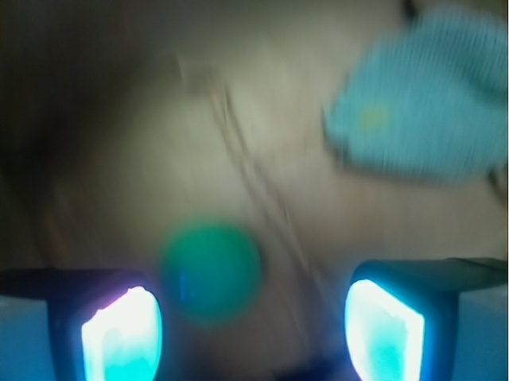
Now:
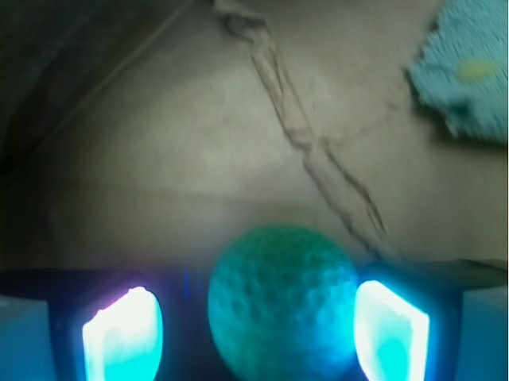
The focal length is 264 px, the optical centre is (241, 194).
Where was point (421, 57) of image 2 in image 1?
[336, 102]
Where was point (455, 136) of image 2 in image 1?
[355, 164]
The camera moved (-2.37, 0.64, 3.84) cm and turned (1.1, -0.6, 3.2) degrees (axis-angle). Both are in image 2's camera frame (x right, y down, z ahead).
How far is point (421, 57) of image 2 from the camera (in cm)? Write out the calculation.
Match in image 1: (336, 102)
Lens distortion: too large to triangulate
Estimated depth ≈ 9.9 cm
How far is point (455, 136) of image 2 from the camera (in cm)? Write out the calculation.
Match in image 1: (355, 164)
Lens distortion: too large to triangulate
Estimated depth ≈ 9.6 cm
